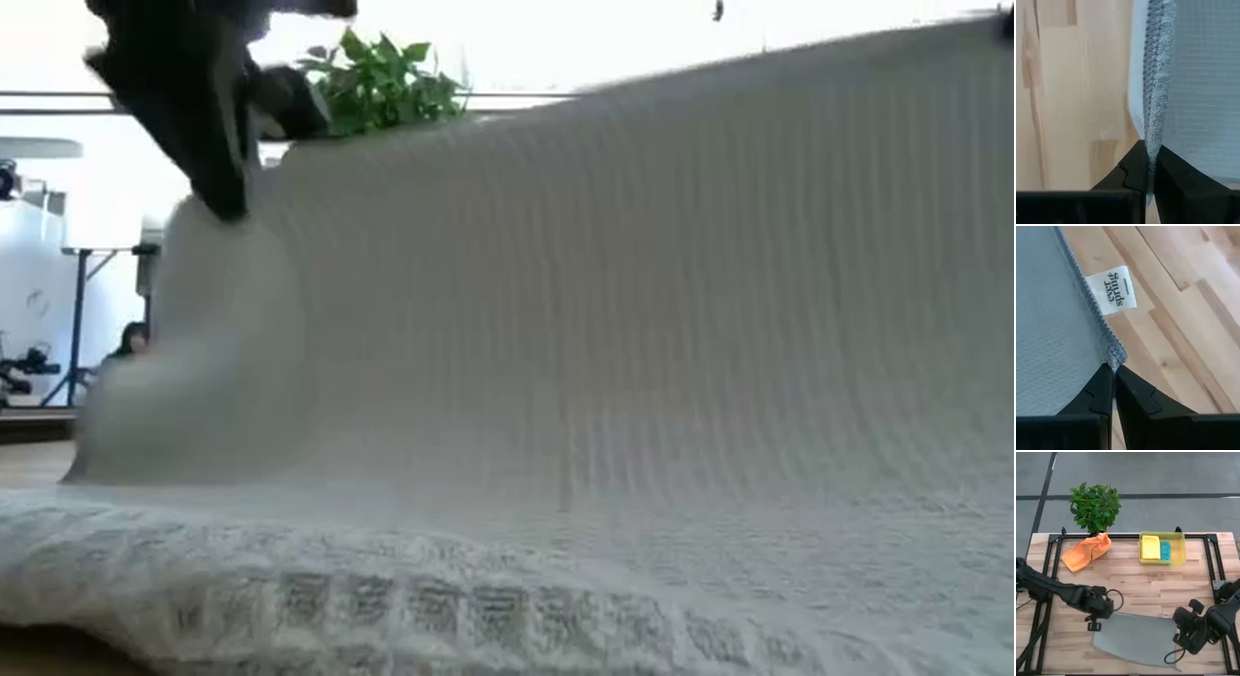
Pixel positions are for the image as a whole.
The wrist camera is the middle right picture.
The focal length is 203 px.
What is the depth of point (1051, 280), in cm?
27.3
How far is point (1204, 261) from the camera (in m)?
0.30
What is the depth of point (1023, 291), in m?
0.28
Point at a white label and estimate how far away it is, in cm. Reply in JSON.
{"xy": [1112, 288], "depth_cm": 29.0}
